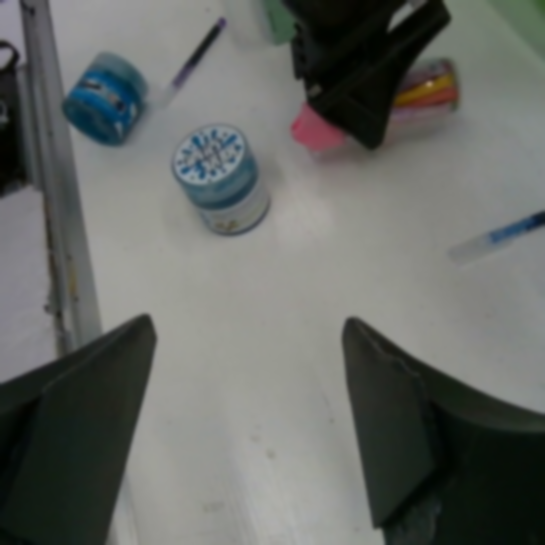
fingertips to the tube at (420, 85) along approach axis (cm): 25.7
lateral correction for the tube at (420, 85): right
